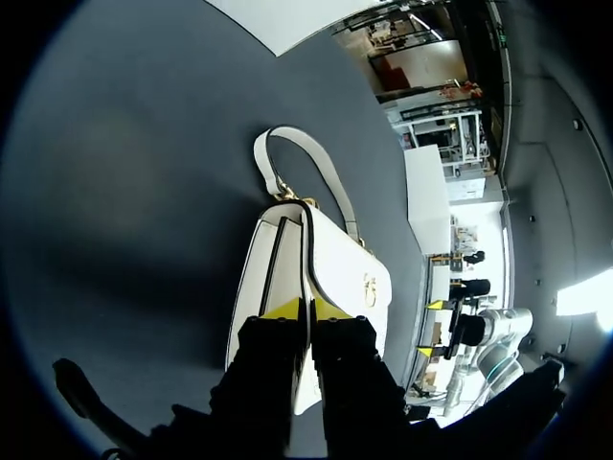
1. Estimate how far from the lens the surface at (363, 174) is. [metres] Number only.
0.347
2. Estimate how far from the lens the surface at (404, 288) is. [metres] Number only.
0.548
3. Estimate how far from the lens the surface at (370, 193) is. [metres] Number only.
0.365
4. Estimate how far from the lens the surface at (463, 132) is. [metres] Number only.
2.431
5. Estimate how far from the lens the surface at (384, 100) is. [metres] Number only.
2.909
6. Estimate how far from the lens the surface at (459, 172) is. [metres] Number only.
3.296
